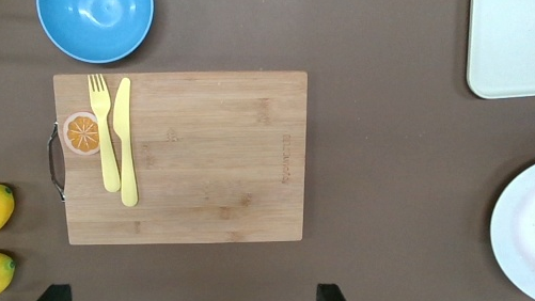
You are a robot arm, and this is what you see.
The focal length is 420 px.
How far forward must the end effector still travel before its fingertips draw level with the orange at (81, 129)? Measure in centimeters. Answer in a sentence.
In the gripper's forward direction, the gap from the tips to the orange at (81, 129) measures 38.2 centimeters.

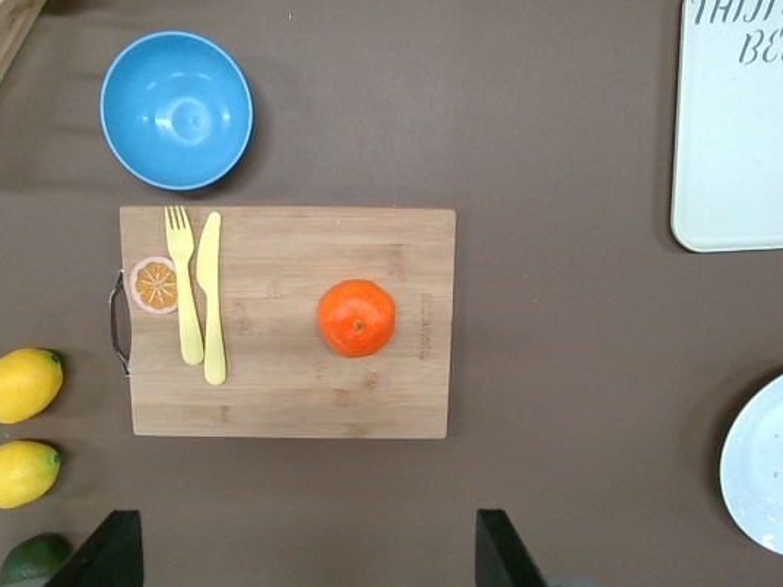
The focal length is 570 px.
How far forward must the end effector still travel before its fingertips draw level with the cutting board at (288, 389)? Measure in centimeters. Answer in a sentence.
In the gripper's forward direction, the gap from the tips to the cutting board at (288, 389) measures 41.6 centimeters.

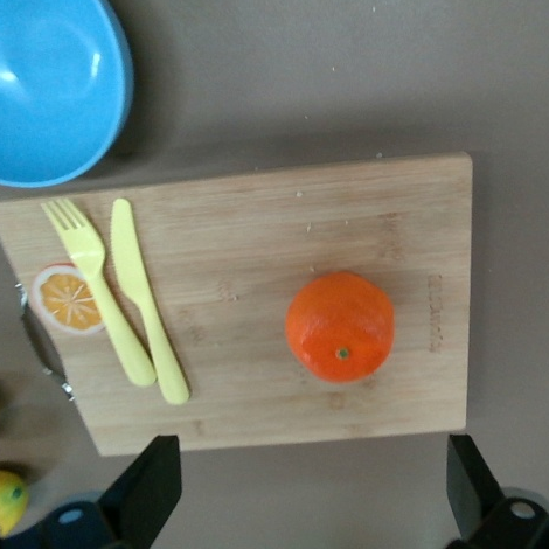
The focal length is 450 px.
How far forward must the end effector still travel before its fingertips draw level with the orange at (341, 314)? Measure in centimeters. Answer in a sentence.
In the gripper's forward direction, the gap from the tips to the orange at (341, 314) measures 12.4 centimeters.

